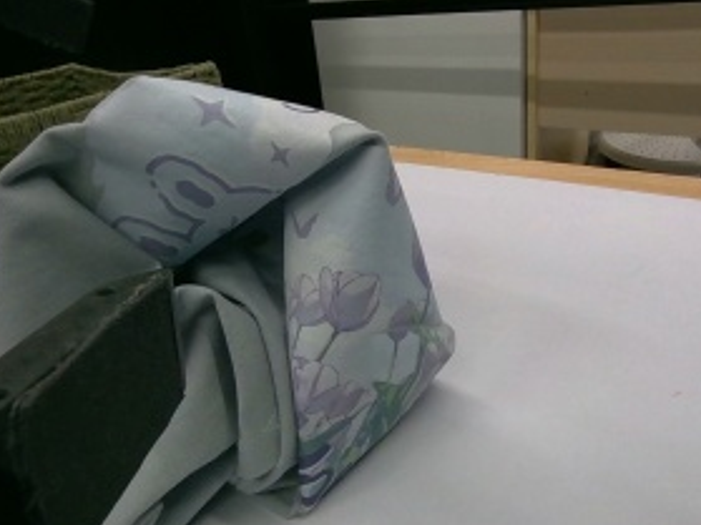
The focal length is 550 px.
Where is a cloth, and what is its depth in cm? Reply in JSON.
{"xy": [232, 187], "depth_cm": 18.9}
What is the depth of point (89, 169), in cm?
18.6
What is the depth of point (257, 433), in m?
0.204
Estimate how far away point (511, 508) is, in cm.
20.4
